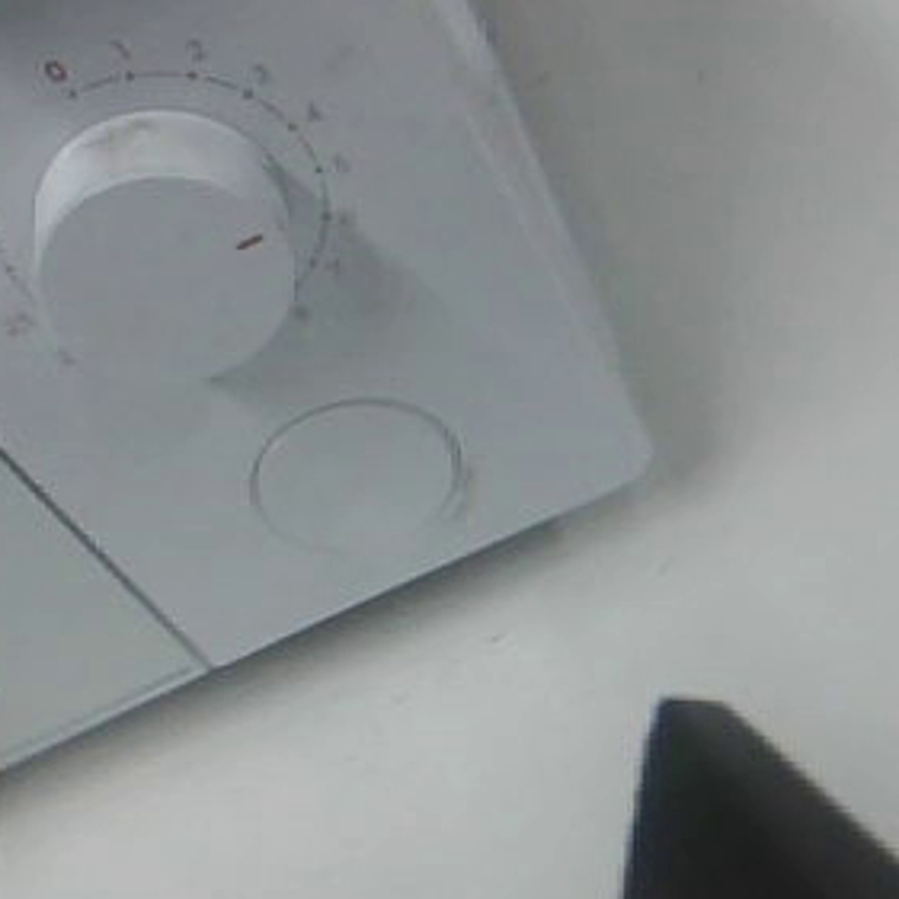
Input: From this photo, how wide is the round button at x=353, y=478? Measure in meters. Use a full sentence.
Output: Measured across, the round button at x=353, y=478 comes to 0.035 m.
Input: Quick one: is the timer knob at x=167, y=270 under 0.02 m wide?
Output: no
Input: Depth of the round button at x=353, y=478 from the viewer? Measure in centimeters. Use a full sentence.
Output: In camera coordinates, the round button at x=353, y=478 has a depth of 26.8 cm.
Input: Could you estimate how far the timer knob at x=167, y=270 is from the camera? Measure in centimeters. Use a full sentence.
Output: Along the camera's viewing axis, the timer knob at x=167, y=270 is 21.8 cm out.
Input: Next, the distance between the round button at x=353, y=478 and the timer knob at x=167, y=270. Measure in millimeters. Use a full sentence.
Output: Taking depth into account, the round button at x=353, y=478 and the timer knob at x=167, y=270 are 64 mm apart.
